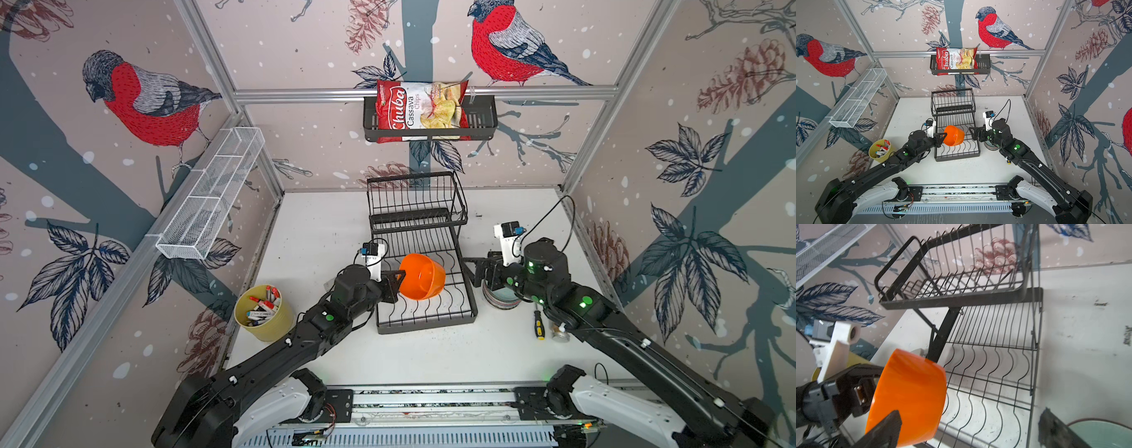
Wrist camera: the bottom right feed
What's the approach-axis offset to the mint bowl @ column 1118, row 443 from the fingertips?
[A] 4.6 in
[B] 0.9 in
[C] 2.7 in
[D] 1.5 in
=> B
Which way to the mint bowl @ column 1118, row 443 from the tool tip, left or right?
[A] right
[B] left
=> A
